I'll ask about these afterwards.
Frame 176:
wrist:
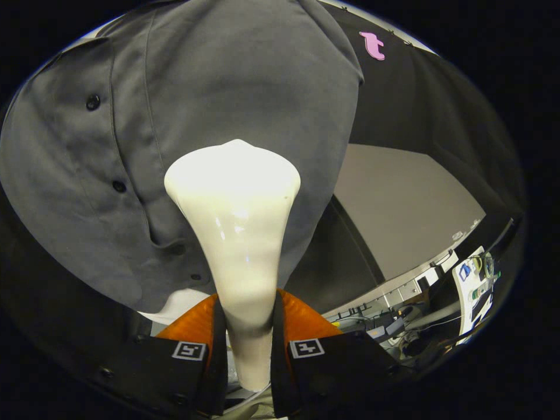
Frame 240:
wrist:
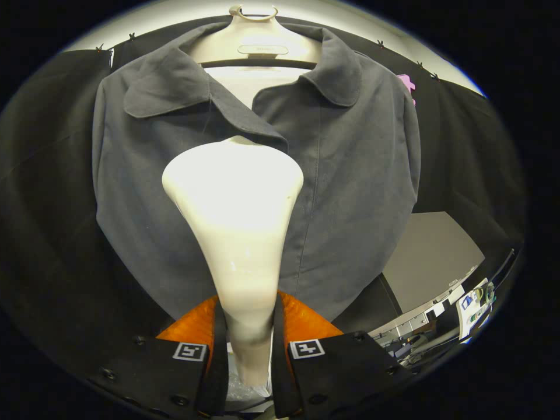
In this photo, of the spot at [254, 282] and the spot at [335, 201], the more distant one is the spot at [335, 201].
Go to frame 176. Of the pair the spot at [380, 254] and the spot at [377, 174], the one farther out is the spot at [377, 174].
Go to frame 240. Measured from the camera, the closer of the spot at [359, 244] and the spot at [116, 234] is the spot at [116, 234].
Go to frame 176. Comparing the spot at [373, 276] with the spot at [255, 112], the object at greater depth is the spot at [373, 276].
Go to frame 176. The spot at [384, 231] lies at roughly 21.1 centimeters from the camera.
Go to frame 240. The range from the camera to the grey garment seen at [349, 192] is 19.9 centimeters.
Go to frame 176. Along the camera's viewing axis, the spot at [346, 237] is 23.0 centimeters out.
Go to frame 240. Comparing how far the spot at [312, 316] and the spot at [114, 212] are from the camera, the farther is the spot at [114, 212].
